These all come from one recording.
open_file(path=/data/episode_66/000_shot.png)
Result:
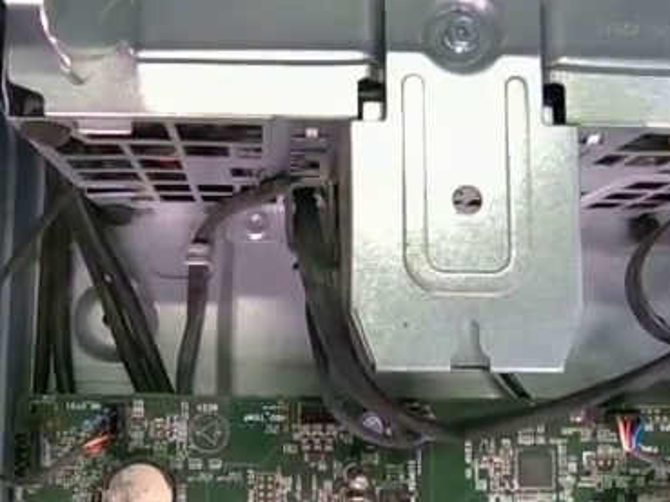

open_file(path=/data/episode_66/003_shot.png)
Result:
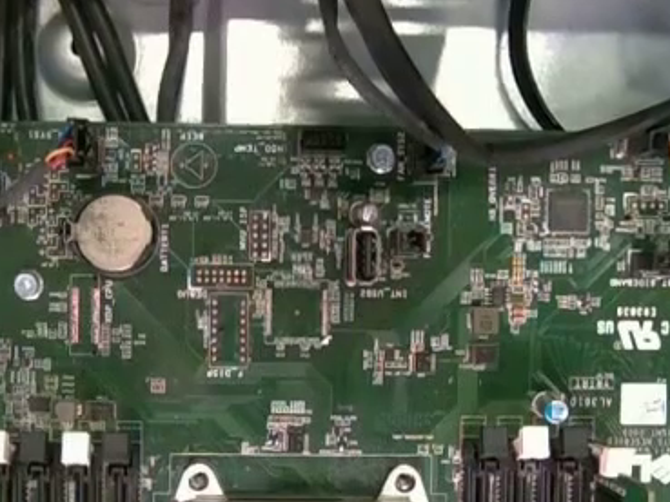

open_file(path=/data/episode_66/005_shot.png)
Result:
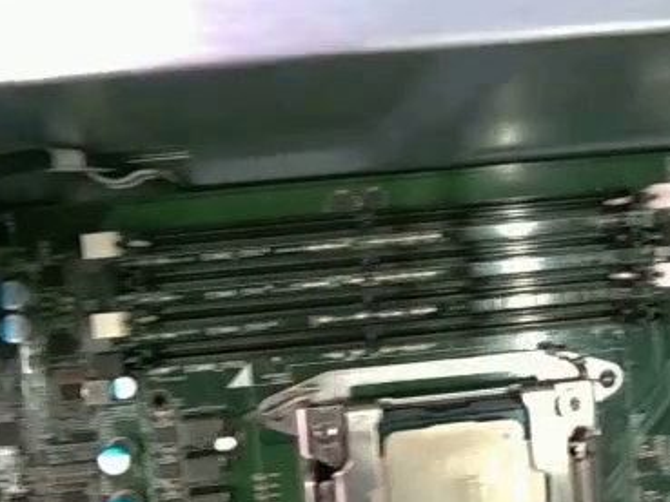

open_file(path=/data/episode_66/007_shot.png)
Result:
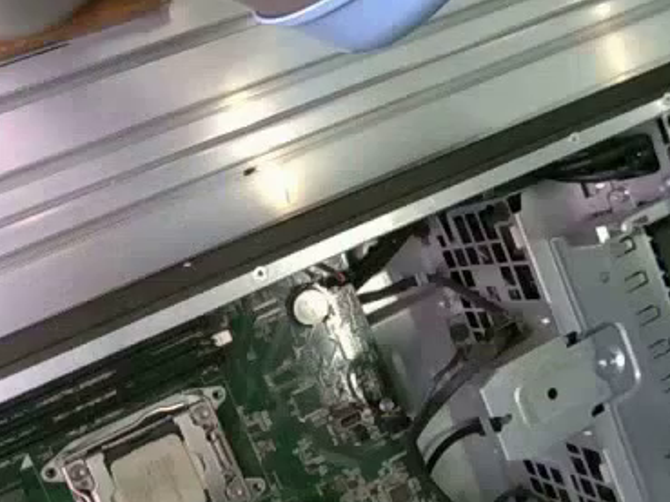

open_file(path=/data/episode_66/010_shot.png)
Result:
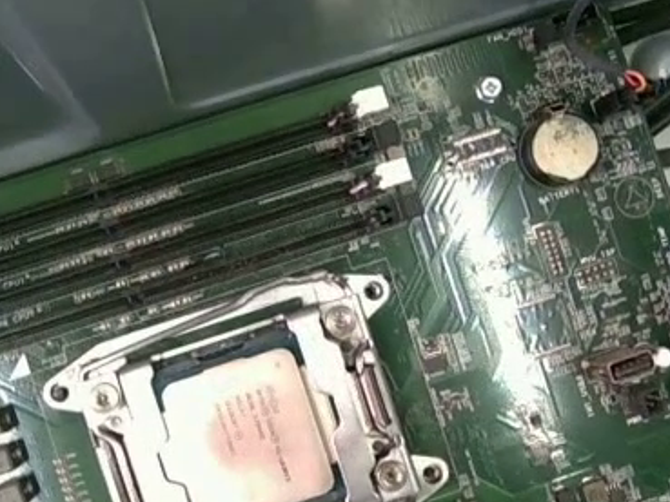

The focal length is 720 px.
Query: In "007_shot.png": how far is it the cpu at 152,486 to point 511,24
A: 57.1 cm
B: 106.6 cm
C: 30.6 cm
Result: C
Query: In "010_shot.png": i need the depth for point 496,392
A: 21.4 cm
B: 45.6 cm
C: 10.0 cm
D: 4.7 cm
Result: A
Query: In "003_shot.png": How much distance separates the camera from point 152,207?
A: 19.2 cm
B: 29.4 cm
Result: A
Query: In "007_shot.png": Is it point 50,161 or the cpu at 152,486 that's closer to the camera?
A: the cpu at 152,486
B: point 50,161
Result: B
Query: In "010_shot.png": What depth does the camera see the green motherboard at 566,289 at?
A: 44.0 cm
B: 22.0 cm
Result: B
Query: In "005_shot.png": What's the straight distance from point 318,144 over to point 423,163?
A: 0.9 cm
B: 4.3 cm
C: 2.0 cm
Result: B
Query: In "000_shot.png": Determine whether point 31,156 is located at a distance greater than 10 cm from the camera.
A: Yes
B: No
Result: A
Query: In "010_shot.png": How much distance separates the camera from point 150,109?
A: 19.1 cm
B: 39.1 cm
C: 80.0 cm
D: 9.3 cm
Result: A
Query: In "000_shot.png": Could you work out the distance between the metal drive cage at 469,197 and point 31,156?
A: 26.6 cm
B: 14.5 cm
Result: B
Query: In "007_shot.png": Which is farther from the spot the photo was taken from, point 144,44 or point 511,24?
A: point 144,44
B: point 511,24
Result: B
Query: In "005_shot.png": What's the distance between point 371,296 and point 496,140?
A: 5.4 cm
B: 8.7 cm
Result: A
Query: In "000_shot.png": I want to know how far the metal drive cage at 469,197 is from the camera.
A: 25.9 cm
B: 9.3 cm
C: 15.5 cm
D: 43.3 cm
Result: C
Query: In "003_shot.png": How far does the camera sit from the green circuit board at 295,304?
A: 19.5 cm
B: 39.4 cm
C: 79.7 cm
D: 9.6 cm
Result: A
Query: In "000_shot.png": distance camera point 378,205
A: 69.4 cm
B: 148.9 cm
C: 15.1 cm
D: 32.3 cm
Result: C
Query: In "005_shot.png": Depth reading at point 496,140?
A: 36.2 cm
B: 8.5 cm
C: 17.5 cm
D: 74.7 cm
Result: C
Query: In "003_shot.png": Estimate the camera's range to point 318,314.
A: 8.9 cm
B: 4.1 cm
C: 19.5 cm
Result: C
